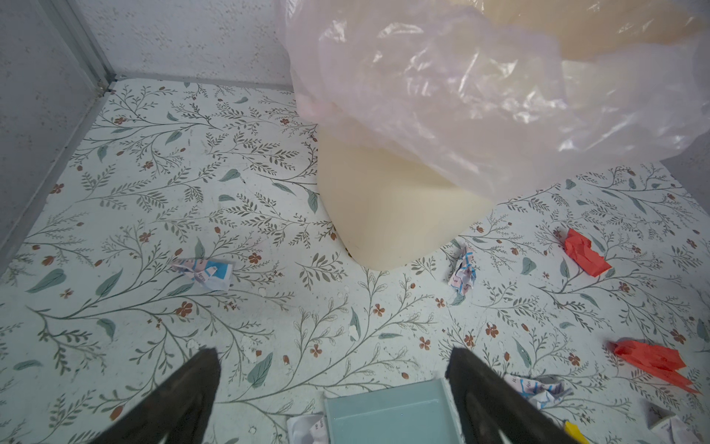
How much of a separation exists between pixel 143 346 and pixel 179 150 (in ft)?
0.866

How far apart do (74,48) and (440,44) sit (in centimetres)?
62.3

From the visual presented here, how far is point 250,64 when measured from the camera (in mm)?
494

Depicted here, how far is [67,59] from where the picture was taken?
0.421 metres

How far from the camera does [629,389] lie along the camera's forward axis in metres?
0.300

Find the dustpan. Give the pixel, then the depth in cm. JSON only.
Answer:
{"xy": [384, 418], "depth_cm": 25.5}

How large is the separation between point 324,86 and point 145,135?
0.409m

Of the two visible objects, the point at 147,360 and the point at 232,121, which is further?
the point at 232,121

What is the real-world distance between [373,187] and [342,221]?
97mm

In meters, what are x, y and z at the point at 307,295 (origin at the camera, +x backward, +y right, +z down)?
(-0.306, -0.032, 0.086)

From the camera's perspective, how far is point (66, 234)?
11.97 inches

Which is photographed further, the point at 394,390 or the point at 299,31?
the point at 394,390

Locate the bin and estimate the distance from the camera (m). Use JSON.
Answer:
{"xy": [384, 215], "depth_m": 0.218}

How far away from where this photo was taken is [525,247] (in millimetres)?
383

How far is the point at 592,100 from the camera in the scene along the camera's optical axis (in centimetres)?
8.7

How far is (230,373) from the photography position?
0.843 feet

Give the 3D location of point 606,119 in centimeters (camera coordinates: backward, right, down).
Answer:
(-8.8, 9.6, -3.3)

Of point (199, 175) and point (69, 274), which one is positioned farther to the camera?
point (199, 175)

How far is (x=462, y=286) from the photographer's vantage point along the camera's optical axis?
1.093 feet
